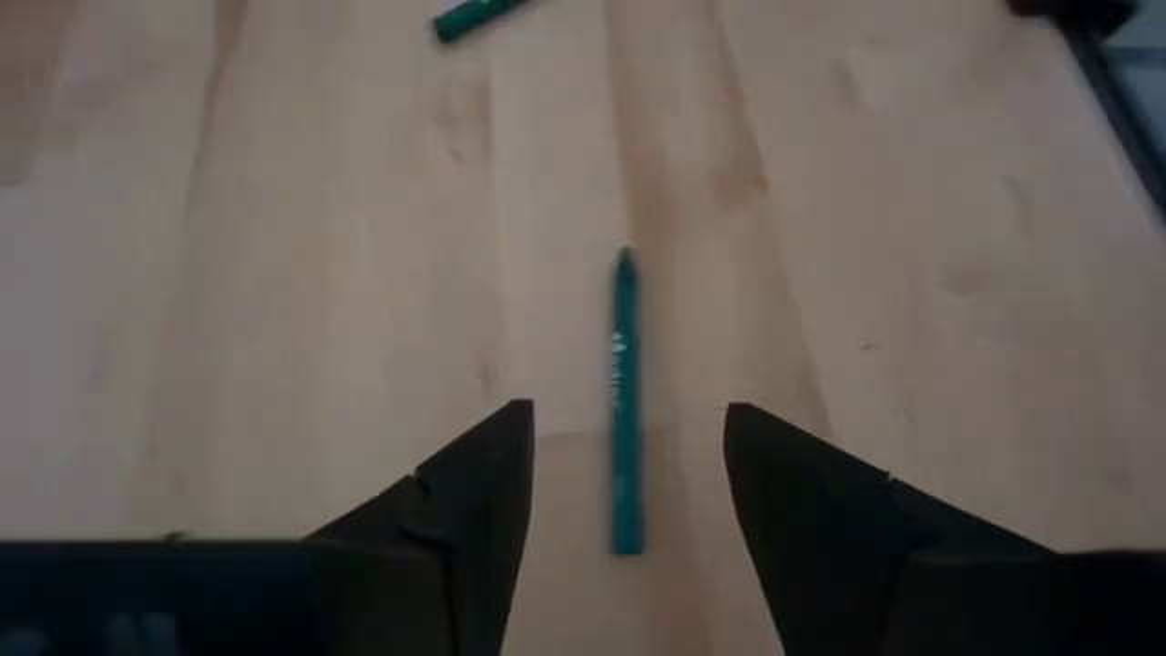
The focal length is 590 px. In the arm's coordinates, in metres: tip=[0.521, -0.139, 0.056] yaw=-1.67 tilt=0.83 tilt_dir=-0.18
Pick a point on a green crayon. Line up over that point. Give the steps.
Green crayon: at (625, 410)
Going straight down, the gripper lands at: (605, 500)
Offset right in the picture ≈ 0.007 m
Offset up in the picture ≈ 0.025 m
Picture right, in the arm's axes = (cos(yaw), sin(yaw)) = (cos(-1.67), sin(-1.67)) = (-0.099, -0.995)
Picture up, in the arm's axes = (-sin(yaw), cos(yaw)) = (0.995, -0.099)
Move = offset right · picture right + offset up · picture up = 0.007 · (-0.099, -0.995) + 0.025 · (0.995, -0.099) = (0.024, -0.009) m
New position = tip + move = (0.521, -0.139) + (0.024, -0.009) = (0.545, -0.148) m
Distance to move = √(0.024² + (-0.009)²) = 0.026 m
Lined up before the move (within 0.02 m)? 0.026 ≥ 0.02, so no
